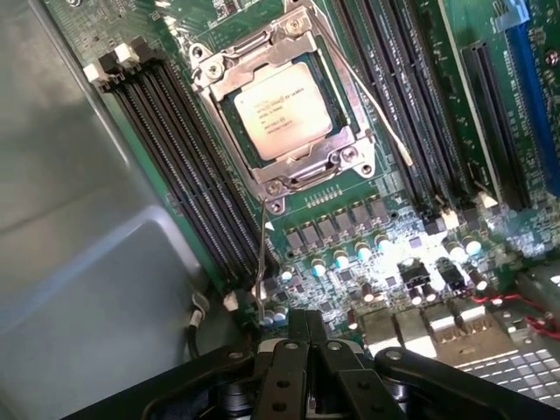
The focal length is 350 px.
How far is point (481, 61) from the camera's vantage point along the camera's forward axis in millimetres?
163

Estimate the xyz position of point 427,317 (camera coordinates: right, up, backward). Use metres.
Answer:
(0.091, -0.064, -0.211)

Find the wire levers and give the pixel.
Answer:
(378, 106)

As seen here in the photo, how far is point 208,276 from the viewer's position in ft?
0.754

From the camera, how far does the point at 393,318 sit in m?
0.217

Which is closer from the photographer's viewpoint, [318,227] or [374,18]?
[374,18]

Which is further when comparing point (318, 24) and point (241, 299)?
point (241, 299)

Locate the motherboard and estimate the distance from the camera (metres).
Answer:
(385, 219), 0.201 metres

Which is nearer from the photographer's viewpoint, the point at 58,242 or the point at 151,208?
the point at 58,242

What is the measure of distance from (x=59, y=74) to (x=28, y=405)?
152mm

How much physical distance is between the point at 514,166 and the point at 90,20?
0.236 m

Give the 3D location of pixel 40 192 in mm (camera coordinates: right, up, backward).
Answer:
(-97, 9, -138)

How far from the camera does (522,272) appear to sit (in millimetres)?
204

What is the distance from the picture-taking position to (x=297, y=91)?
0.175 metres

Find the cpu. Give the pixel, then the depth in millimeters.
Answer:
(285, 111), 179 millimeters

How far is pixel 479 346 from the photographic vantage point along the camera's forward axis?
0.195m

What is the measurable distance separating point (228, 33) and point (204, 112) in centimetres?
4.3

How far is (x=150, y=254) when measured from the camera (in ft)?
0.629

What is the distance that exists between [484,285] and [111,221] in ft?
0.681

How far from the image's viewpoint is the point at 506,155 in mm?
175
